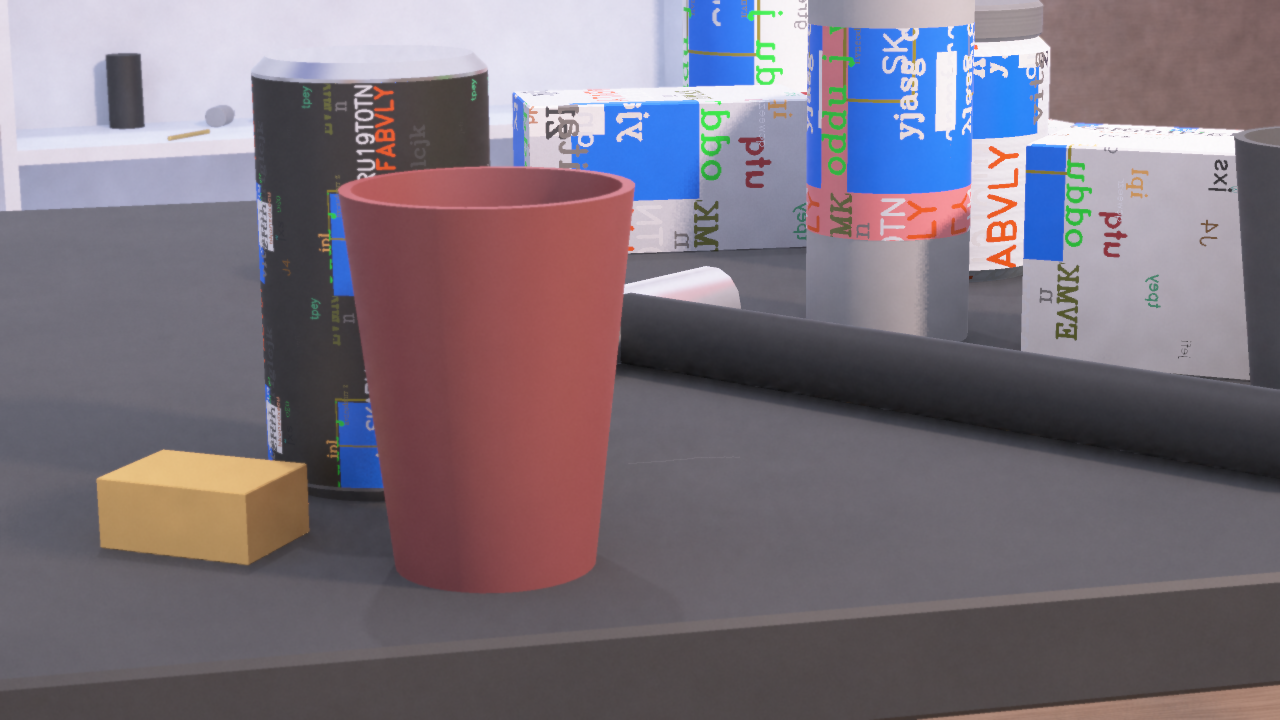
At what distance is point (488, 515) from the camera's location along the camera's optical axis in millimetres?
564

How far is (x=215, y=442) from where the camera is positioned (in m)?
0.72

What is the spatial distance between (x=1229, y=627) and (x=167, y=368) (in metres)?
0.40

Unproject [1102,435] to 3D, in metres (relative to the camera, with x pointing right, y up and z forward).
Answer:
(0.136, -0.022, 0.687)

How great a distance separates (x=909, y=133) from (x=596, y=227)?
292 millimetres

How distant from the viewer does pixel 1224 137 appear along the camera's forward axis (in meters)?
0.81

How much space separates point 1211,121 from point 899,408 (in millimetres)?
4324

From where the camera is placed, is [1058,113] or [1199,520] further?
[1058,113]

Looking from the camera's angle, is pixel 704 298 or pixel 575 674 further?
pixel 704 298

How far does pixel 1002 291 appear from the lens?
946 millimetres

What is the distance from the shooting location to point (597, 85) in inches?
104.61

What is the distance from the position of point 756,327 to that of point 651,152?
0.903 ft

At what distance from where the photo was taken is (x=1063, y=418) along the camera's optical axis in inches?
27.31

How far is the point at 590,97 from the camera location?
1049mm

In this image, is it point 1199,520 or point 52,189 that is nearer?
point 1199,520

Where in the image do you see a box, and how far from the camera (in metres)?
(682, 159), 1.032 metres

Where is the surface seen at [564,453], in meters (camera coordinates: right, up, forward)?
(-0.018, -0.023, 0.566)

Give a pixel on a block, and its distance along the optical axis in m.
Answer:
[203,506], 0.595 m

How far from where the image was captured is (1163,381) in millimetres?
678
